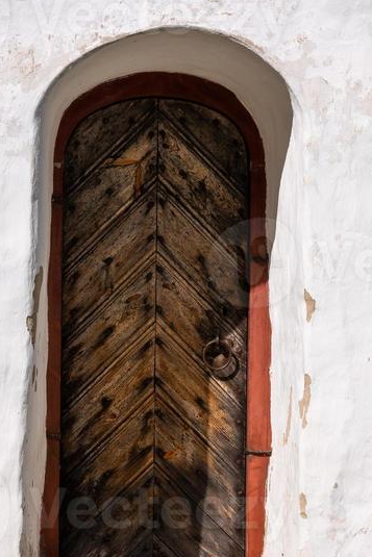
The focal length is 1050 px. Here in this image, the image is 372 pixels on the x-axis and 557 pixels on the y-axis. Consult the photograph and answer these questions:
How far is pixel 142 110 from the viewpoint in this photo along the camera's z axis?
5039mm

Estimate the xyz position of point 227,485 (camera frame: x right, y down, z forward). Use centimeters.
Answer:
(20, 99, 505)

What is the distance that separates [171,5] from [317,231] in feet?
3.63

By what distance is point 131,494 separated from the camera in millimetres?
5007

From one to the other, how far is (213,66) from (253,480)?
1.95 m

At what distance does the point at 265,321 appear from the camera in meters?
5.03

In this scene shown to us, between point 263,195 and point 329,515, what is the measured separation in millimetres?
1561

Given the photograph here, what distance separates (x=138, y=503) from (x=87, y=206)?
4.71ft

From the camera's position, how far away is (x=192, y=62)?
4806 mm

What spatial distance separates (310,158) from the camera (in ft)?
14.3

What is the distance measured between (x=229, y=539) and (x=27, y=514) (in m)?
1.16

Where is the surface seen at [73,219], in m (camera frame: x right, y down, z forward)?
(-0.53, -0.28, 4.96)

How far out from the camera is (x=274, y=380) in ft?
16.3

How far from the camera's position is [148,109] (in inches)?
199

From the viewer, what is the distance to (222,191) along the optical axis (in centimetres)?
508

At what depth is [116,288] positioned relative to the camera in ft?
16.4

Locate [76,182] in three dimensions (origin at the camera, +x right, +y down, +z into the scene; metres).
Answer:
(-0.52, -0.45, 4.97)

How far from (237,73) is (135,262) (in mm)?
1003
